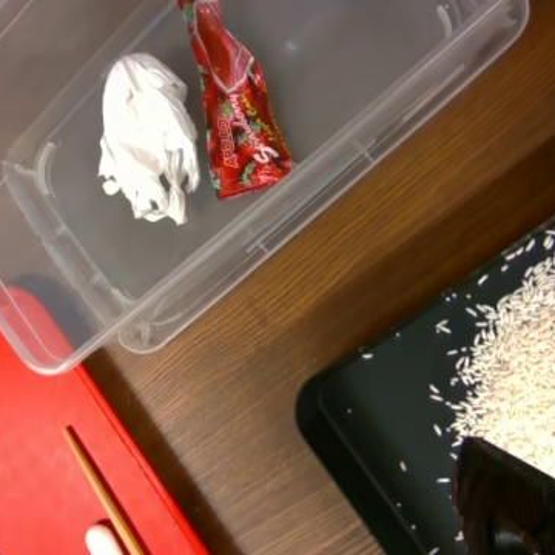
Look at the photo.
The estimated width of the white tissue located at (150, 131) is 0.059 metres.
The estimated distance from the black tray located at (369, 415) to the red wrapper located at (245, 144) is 0.182 metres.
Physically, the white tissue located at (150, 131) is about 0.101 metres in length.
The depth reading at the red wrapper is 0.306 metres.
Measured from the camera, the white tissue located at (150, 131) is 0.315 metres away.
